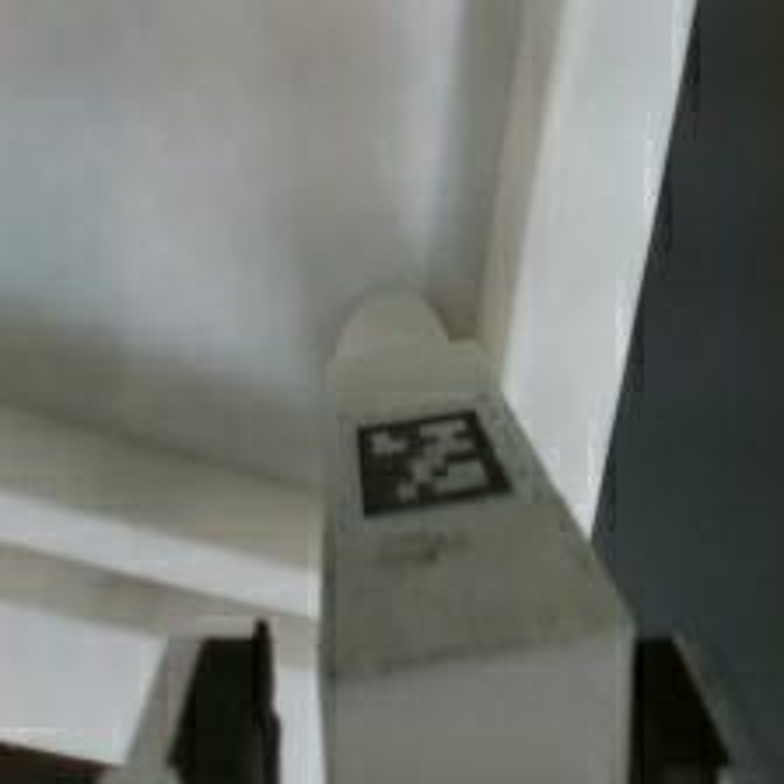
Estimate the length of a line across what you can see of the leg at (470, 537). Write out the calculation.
Real span ≈ 3.2 cm
Opposite edges: (327, 537), (582, 537)
Span in pixels = 582 − 327 = 255 px
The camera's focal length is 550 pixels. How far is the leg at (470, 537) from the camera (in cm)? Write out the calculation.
Depth = focal length × real span / span in pixels = 550 × 3.2 / 255 = 6.9 cm
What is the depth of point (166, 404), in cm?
13.8
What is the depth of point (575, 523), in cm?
7.0
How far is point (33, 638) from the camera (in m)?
0.118
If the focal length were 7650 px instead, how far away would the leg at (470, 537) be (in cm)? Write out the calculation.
Depth = focal length × real span / span in pixels = 7650 × 3.2 / 255 = 96.0 cm
